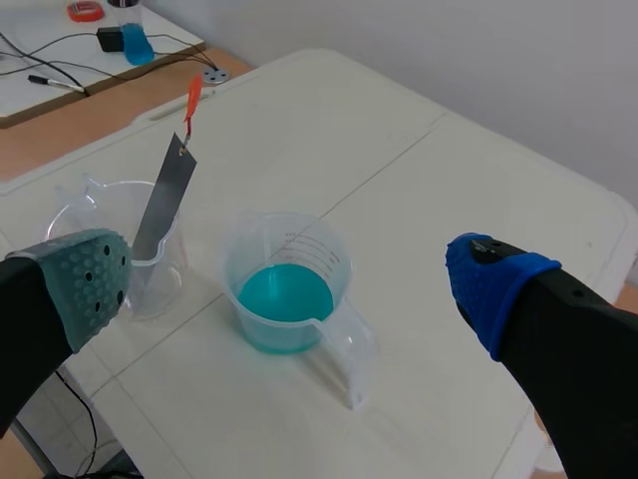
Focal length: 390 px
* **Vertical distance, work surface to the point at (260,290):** 24 millimeters
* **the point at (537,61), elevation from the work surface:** 52 millimeters
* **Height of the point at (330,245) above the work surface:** 70 millimeters
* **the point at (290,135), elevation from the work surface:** 0 millimeters
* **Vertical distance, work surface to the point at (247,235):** 74 millimeters
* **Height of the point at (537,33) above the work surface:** 85 millimeters
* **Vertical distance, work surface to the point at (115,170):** 0 millimeters
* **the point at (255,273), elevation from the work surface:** 31 millimeters
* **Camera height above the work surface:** 317 millimeters
